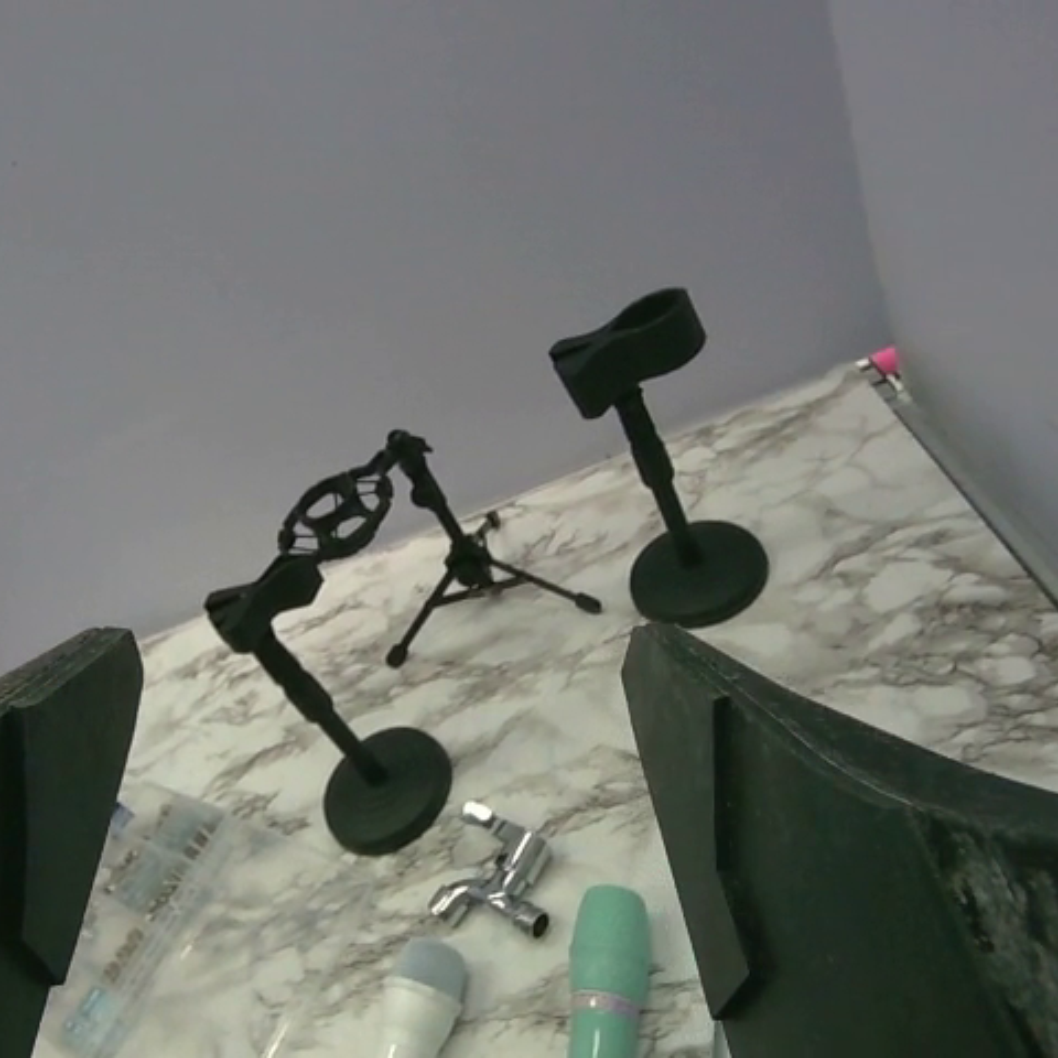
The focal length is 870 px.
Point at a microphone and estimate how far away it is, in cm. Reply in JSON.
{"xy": [426, 981], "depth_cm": 51.7}
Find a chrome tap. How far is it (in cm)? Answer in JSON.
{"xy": [525, 854], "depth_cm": 56.6}
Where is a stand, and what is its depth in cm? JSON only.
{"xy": [389, 792], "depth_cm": 67.1}
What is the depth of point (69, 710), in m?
0.120
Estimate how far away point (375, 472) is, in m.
0.680
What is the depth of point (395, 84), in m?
0.681
